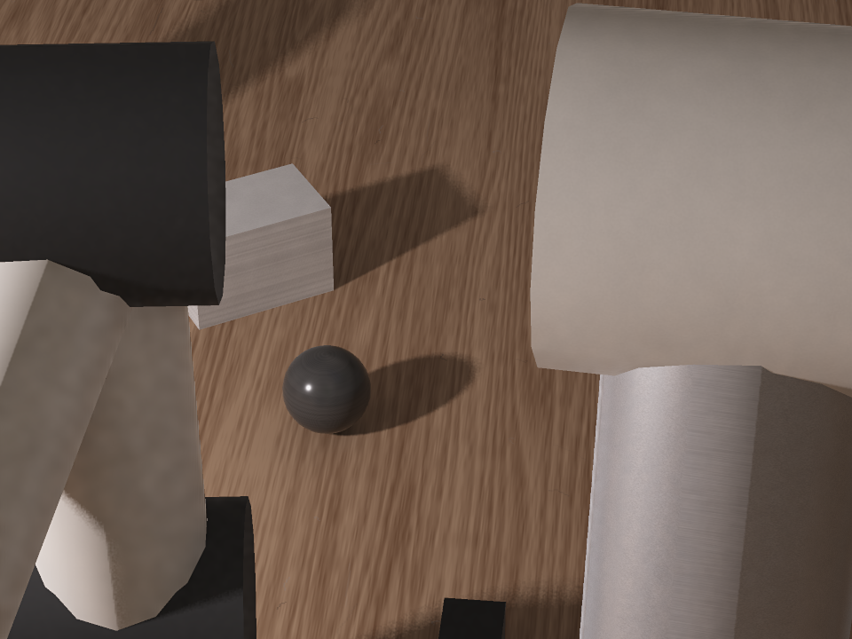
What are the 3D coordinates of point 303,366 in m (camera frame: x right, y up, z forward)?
(-0.055, -0.021, 1.018)

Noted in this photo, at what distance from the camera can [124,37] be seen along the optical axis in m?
1.33

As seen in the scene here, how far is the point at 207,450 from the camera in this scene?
102.9 centimetres

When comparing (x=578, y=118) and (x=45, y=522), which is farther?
(x=45, y=522)

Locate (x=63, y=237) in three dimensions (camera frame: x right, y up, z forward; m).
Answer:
(-0.101, 0.023, 0.642)

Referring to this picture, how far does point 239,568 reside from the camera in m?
0.77

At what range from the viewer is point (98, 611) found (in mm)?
756

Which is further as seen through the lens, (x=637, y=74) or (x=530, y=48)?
(x=530, y=48)

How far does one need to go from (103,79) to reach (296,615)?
1.158ft

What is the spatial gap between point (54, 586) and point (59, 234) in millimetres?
162

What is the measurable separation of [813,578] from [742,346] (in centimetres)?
7.8

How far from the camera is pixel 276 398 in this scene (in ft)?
3.48

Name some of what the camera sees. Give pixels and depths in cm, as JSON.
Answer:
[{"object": "block", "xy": [272, 246], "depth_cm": 109.6}]

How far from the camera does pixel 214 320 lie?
1.10 m

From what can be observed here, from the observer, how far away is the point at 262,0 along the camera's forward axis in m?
1.37

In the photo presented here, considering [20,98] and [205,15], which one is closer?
[20,98]

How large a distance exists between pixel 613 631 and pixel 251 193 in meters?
0.49

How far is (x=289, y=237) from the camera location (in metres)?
1.10
